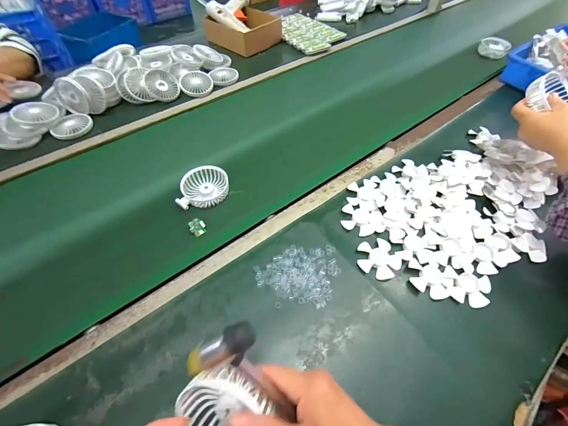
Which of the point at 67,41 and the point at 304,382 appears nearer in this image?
the point at 304,382

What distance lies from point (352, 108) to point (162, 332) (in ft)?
2.445

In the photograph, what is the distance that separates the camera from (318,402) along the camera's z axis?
8.46 inches

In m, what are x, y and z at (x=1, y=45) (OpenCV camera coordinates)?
(-0.785, -0.465, 0.757)

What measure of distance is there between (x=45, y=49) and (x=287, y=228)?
3.908 feet

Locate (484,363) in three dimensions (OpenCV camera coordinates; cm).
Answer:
(27.6, 20.6, 37.4)

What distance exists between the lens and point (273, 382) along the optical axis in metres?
0.232

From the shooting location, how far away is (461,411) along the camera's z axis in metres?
0.346

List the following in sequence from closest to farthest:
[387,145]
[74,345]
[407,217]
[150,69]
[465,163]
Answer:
[74,345] → [407,217] → [465,163] → [387,145] → [150,69]

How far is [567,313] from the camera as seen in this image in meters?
0.418

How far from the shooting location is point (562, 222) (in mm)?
447

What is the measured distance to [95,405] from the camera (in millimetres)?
336

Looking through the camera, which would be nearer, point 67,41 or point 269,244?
point 269,244

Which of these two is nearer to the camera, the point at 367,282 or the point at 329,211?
the point at 367,282

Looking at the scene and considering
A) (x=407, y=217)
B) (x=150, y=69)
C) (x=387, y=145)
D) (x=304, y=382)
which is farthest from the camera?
(x=150, y=69)

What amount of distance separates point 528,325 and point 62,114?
39.60 inches

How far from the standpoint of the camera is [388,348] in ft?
1.283

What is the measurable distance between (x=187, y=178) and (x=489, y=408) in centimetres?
58.1

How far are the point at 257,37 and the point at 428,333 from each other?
0.899 metres

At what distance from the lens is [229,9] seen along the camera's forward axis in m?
0.884

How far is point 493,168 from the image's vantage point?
1.899ft

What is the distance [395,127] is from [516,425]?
0.689m

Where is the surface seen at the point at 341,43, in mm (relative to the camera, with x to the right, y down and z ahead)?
(190, -558, 895)
